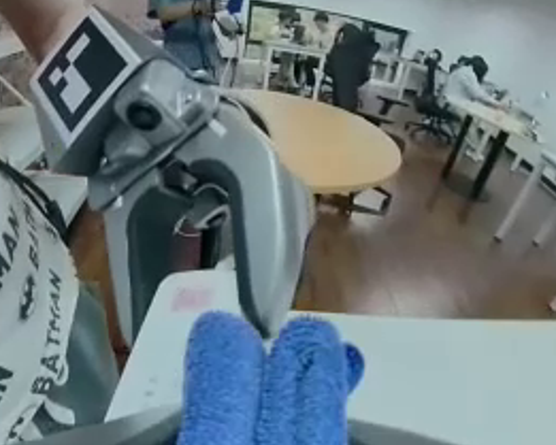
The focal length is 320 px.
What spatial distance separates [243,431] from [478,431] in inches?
18.23

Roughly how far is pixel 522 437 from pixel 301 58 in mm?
4610

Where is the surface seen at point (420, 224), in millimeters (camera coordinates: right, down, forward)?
(1105, 7, 2402)

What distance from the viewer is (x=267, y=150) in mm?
145

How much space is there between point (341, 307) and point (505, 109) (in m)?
3.085

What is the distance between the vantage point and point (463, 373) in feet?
1.395

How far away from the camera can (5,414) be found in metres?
0.165

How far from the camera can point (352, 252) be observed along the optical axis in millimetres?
1999

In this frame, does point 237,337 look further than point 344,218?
No

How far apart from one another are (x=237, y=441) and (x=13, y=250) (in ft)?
0.748

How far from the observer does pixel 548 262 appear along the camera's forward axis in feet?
7.484

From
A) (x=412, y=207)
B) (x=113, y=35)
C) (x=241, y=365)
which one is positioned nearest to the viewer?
(x=241, y=365)

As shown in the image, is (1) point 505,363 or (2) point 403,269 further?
(2) point 403,269

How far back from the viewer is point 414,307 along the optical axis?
1.687 metres

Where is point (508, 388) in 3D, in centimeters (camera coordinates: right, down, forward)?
(36.7, 25.1, 41.2)

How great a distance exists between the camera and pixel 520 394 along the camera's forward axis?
0.404m

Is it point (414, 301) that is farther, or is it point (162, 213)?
point (414, 301)

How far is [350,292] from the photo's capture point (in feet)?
5.609

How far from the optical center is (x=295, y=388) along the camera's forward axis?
0.076 meters

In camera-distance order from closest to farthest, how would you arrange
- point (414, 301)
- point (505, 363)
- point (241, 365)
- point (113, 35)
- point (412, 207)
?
point (241, 365) → point (113, 35) → point (505, 363) → point (414, 301) → point (412, 207)

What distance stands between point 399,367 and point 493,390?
165 millimetres

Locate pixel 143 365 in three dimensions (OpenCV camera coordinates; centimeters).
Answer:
(-6.2, 6.7, 13.3)
